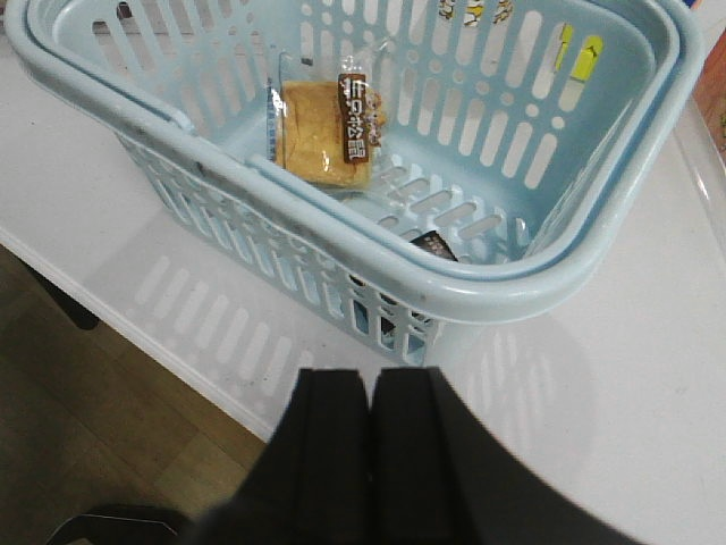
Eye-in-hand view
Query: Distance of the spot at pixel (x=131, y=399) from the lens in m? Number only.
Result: 1.164
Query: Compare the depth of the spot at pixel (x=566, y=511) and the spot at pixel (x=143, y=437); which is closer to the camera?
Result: spot at pixel (x=566, y=511)
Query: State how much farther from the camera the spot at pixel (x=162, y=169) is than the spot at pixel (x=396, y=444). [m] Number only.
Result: 0.249
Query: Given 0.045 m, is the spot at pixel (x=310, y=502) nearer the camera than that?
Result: no
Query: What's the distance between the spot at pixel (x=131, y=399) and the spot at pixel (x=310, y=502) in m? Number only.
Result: 1.212
